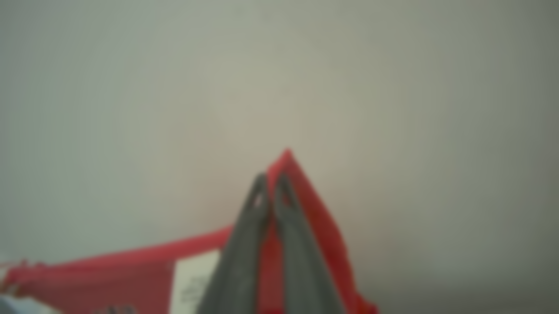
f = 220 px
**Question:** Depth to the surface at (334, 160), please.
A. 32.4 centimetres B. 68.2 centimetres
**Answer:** A

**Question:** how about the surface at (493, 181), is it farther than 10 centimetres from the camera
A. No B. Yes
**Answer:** B

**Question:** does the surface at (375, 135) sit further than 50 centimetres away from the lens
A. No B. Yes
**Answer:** A

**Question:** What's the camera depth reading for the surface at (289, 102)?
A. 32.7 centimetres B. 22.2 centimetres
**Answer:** A

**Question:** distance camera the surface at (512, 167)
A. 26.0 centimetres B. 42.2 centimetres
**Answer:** A

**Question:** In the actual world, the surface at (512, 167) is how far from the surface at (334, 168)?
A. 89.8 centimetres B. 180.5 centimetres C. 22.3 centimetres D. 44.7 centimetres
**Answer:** C

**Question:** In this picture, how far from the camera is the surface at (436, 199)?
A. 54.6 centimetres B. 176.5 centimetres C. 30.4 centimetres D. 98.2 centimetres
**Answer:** C

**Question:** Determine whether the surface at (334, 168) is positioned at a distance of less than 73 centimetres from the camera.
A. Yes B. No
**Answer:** A

